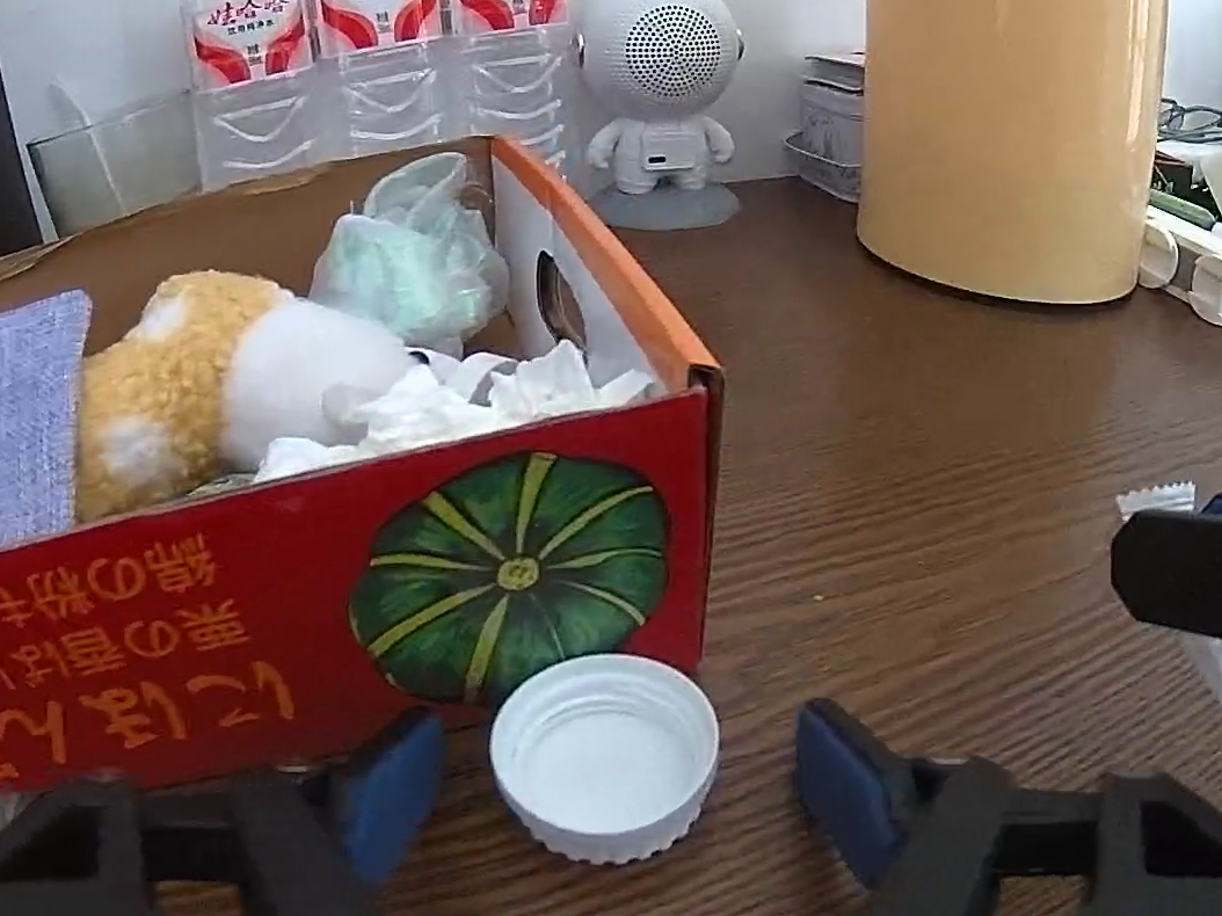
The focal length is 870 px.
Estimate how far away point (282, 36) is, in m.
0.332
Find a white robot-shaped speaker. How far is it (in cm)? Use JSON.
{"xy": [664, 71], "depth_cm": 38.3}
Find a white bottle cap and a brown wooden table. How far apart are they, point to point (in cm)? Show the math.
White bottle cap: pixel (603, 763), depth ≈ 14.9 cm
Brown wooden table: pixel (977, 453), depth ≈ 24.9 cm
Gap across the image ≈ 12.8 cm
Depth gap = 24.9 − 14.9 = 10.0 cm
Distance = √(gap across the image² + depth gap²) = √(12.8² + 10.0²) = 16.2 cm
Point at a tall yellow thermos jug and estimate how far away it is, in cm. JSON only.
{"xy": [1012, 24], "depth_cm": 27.6}
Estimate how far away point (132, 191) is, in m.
0.344
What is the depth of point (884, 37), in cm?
32.3
